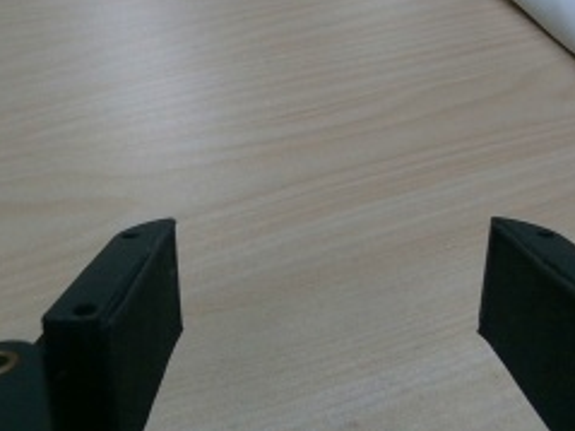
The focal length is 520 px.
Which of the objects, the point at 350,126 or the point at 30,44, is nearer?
the point at 350,126

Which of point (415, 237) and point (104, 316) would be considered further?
point (415, 237)

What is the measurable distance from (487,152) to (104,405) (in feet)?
0.619

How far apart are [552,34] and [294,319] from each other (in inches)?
8.83

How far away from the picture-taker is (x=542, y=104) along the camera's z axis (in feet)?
0.785

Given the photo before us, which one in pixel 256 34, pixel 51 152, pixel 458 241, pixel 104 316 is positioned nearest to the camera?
pixel 104 316

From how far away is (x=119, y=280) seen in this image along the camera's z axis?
0.078m

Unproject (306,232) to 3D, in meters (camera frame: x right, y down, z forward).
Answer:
(0.007, 0.006, 0.186)

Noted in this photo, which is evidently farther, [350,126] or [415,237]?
[350,126]

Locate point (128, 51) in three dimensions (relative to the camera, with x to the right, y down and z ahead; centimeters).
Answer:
(-8.1, -8.4, 26.8)

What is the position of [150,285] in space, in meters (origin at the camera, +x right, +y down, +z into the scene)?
(-0.022, 0.011, 0.085)

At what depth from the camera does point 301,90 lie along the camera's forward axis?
0.246 metres

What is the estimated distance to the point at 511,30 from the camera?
0.943 feet

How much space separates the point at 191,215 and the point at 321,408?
3.32 inches

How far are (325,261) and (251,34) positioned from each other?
15.6cm

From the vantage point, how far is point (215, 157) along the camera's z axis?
0.213 meters

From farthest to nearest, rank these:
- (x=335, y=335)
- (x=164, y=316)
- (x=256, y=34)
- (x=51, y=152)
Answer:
1. (x=256, y=34)
2. (x=51, y=152)
3. (x=335, y=335)
4. (x=164, y=316)

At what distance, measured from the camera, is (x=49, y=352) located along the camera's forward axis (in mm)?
69

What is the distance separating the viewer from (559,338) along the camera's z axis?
0.254 feet

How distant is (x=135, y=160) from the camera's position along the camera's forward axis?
0.694 feet

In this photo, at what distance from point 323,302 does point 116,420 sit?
0.331ft

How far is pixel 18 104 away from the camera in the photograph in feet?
0.775

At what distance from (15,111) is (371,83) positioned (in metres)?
0.163
